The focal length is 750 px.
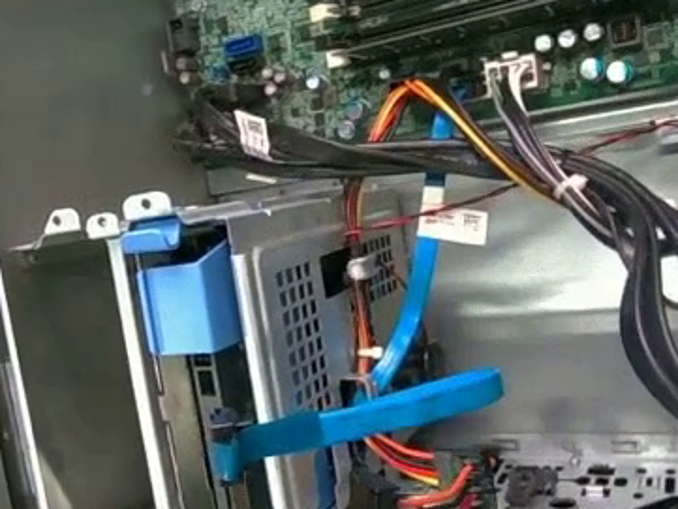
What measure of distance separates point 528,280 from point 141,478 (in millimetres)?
185

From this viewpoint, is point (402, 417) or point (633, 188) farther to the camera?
point (633, 188)

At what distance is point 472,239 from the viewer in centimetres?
27.6

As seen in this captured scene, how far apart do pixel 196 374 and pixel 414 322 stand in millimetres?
94

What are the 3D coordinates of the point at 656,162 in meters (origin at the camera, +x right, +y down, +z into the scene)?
(0.124, -0.036, 0.298)

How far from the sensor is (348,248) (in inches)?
11.27

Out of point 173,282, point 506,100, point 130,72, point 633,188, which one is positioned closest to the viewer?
point 173,282

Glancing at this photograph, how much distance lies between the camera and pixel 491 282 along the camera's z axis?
338 mm

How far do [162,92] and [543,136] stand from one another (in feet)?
0.568

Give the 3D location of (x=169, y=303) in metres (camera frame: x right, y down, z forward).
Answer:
(-0.049, 0.014, 0.215)

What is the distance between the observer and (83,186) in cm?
28.3

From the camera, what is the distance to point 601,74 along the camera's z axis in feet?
0.938

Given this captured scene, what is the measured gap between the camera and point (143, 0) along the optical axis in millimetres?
342

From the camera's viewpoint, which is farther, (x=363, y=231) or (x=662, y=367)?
(x=363, y=231)

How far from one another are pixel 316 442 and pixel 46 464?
0.391ft

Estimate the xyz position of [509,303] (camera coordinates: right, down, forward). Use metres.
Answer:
(0.076, 0.022, 0.336)

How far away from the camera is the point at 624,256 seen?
0.234 meters

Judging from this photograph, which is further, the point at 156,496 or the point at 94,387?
the point at 94,387

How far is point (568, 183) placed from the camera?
0.245m

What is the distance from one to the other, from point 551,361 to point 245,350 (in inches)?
6.44

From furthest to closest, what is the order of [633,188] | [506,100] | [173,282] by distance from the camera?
[506,100] > [633,188] > [173,282]

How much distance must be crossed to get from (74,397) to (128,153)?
10.9 cm

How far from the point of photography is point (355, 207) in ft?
0.931
